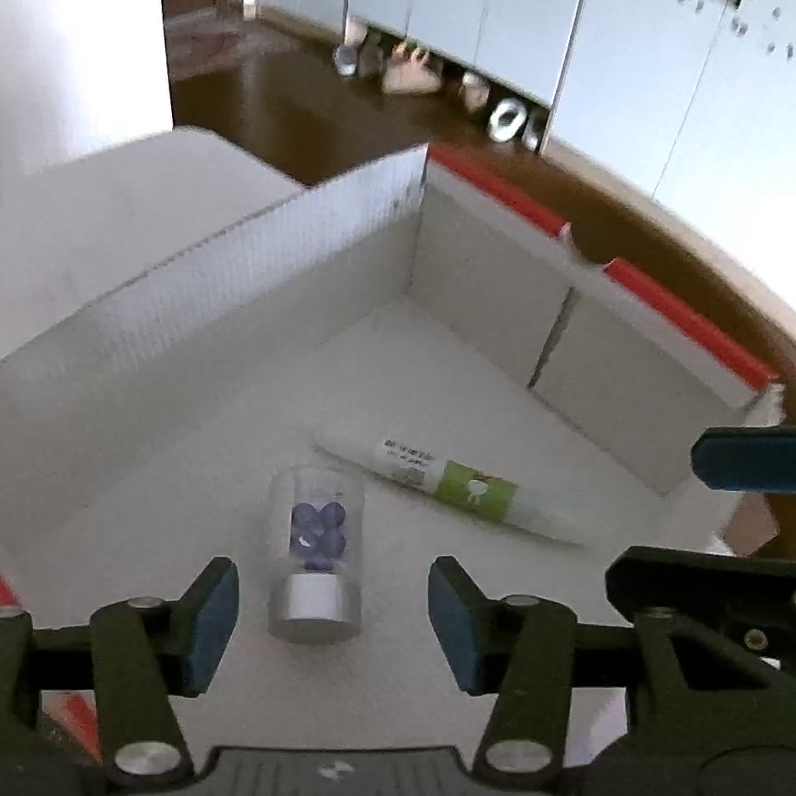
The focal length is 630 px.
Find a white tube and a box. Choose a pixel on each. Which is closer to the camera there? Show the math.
White tube: at (497, 500), depth ≈ 28.3 cm
Box: at (408, 298), depth ≈ 37.6 cm
Compare the depths: 28.3 < 37.6
Answer: white tube
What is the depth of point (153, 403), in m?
0.277
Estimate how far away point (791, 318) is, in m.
1.476
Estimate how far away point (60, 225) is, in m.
0.410
